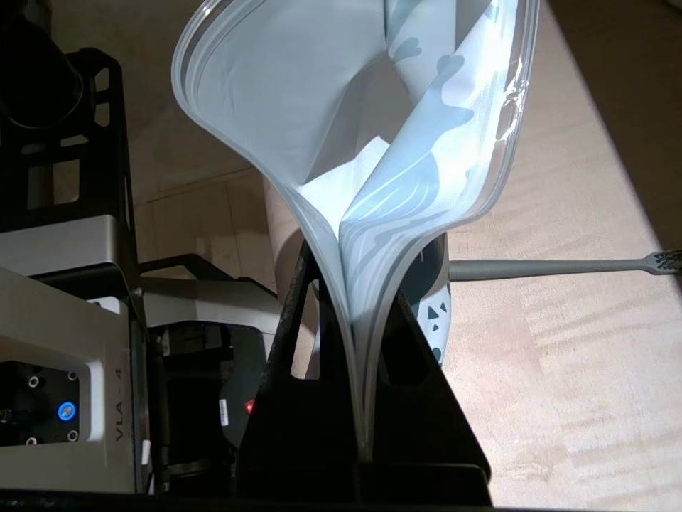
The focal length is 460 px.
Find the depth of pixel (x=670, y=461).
About 227 millimetres.
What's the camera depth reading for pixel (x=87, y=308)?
About 357 millimetres.
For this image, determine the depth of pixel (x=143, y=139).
About 1220 millimetres.
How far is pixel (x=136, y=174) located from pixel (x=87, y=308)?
About 934 millimetres.
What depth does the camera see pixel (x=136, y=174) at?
About 1185 millimetres.
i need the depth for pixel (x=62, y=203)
About 451 millimetres.
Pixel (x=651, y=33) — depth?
About 308 millimetres.
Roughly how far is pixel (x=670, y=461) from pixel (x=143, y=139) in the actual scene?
About 1282 millimetres.
